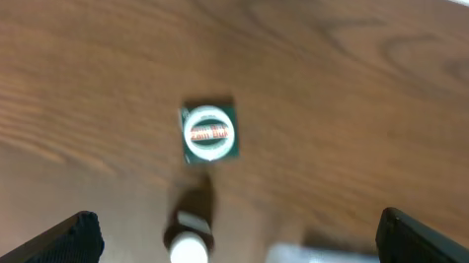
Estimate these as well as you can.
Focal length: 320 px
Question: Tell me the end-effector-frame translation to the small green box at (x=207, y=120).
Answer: 2.7 centimeters to the left, 10.0 centimeters down and 26.0 centimeters forward.

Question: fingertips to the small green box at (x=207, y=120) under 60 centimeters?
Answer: Yes.

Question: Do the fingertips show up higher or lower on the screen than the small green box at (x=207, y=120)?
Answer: Lower.

